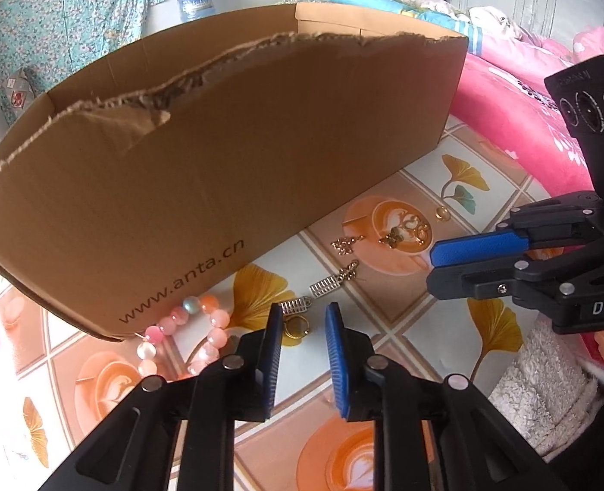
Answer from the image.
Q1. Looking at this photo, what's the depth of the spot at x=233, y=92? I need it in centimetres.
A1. 7.1 cm

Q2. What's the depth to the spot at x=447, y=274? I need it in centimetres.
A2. 11.4 cm

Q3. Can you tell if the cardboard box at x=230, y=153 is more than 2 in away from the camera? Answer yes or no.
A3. yes

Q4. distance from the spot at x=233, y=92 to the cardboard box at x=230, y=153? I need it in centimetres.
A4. 2.3 cm

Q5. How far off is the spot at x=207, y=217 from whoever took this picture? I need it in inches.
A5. 4.1 in

